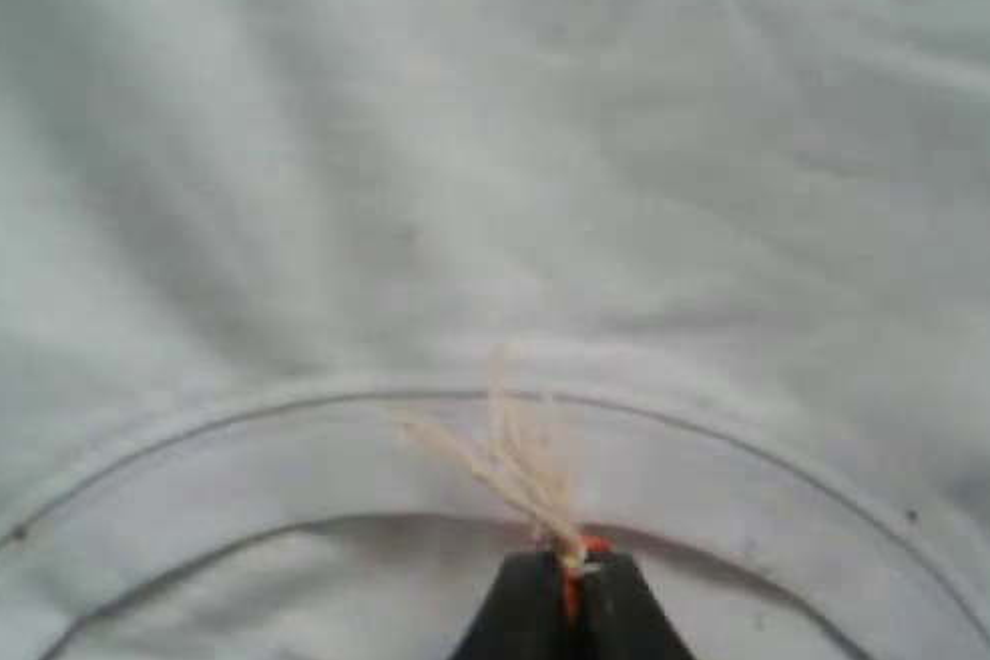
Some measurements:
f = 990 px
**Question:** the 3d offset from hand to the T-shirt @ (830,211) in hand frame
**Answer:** Right: 0.038 m, then up: 0.041 m, then forward: 0.045 m

